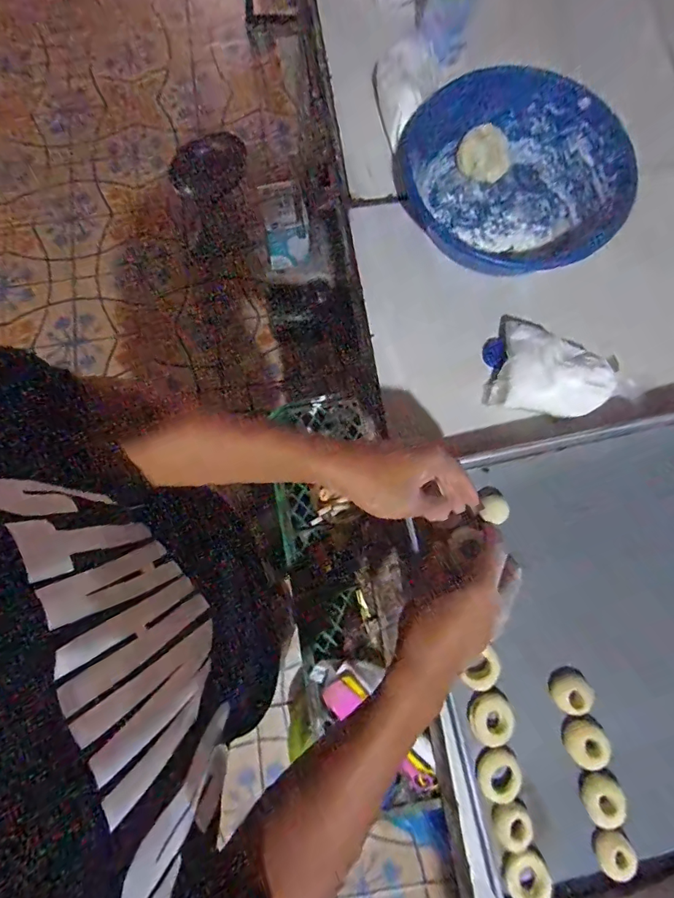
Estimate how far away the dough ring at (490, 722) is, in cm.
45.8
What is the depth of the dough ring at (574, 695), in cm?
46.4
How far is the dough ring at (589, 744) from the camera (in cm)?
45.7
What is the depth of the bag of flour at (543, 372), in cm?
50.9
